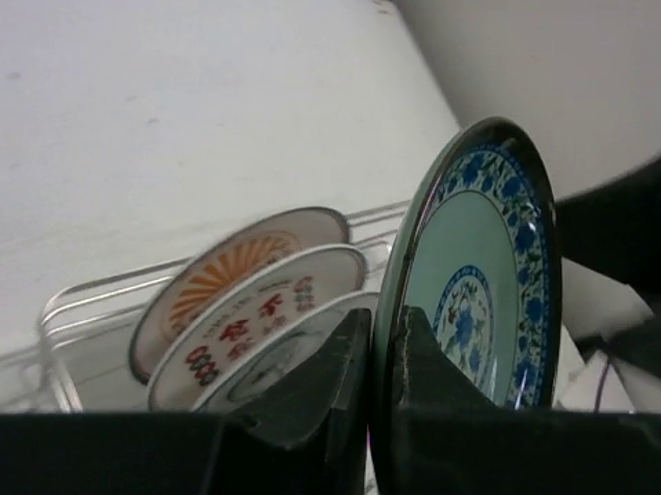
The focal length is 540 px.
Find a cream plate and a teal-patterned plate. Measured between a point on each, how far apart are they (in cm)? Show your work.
Cream plate: pixel (264, 305), depth ≈ 35.9 cm
Teal-patterned plate: pixel (475, 257), depth ≈ 21.0 cm
Offset across the image ≈ 12.4 cm
Depth offset = 35.9 − 21.0 = 14.9 cm
Straight-line distance = √(offset across the image² + depth offset²) = √(12.4² + 14.9²) = 19.4 cm
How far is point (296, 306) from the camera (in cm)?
39.8
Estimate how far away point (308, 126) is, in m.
0.645
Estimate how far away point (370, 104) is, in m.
0.750
